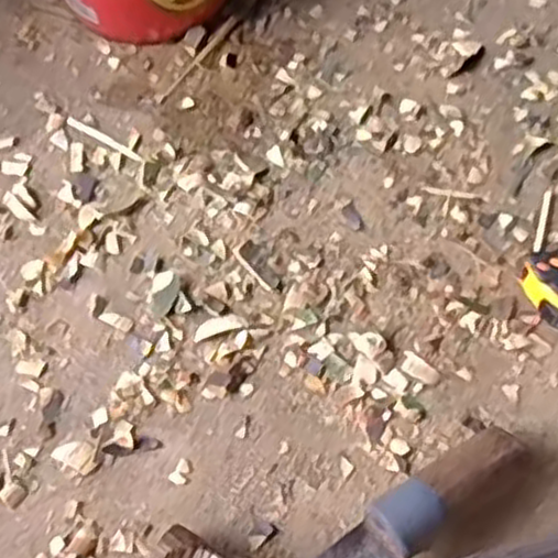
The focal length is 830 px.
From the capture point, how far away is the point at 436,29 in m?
0.654

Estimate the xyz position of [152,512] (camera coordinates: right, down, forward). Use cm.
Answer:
(-8.5, 15.6, 54.3)

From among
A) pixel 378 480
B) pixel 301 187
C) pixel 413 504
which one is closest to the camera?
pixel 413 504

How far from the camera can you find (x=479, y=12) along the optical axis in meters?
0.657

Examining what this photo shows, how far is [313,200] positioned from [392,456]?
0.193 meters

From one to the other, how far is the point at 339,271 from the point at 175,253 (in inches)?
4.65

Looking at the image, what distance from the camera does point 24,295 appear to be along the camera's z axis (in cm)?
58.8

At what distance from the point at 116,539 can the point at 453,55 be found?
430 mm

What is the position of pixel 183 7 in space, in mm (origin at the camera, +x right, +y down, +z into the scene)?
(-70, -198, 631)

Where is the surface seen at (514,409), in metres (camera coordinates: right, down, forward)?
(0.160, 0.090, 0.558)

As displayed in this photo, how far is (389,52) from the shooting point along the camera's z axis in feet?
2.133

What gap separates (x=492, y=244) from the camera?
1.956ft

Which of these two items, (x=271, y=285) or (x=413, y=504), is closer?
(x=413, y=504)

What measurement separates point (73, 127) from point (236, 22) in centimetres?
14.9

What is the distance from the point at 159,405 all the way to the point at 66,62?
280mm

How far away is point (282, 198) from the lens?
0.614m

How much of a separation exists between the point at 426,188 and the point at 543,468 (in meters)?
0.214

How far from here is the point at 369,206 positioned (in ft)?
2.005

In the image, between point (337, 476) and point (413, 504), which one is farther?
point (337, 476)

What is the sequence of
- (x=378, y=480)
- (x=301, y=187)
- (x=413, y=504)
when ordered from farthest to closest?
(x=301, y=187), (x=378, y=480), (x=413, y=504)

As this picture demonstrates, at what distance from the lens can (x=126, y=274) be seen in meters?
0.595

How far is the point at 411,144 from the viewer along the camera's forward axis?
62.4cm
